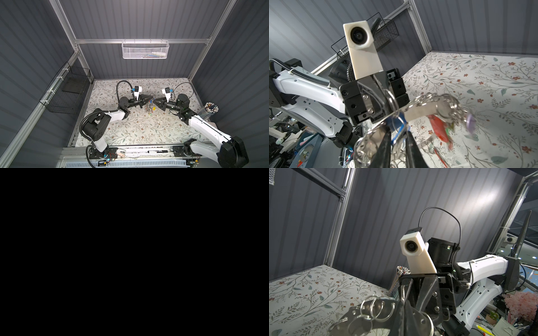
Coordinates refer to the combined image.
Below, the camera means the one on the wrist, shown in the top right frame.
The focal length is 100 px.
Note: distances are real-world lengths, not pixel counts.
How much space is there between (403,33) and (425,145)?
2.295ft

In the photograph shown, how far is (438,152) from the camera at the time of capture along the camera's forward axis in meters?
0.30

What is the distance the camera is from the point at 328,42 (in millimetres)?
548

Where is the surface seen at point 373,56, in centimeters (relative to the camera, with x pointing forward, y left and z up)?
(15.3, 4.9, 4.3)

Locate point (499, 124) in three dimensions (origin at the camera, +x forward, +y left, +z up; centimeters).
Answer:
(27.8, -26.2, -10.5)

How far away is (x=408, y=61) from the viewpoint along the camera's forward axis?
823 mm

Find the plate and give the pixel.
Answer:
(420, 109)

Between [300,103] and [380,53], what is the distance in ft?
1.70

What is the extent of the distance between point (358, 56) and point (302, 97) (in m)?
0.32

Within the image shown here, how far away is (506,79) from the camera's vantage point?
1.155ft

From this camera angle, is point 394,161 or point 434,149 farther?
point 394,161

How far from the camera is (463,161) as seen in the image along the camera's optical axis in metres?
0.26

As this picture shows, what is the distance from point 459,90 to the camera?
1.361 ft

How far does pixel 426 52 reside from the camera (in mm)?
865

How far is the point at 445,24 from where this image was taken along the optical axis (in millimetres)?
587

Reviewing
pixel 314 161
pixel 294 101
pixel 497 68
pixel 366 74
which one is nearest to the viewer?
pixel 366 74

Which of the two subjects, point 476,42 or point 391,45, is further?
point 391,45

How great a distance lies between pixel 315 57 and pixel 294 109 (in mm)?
386
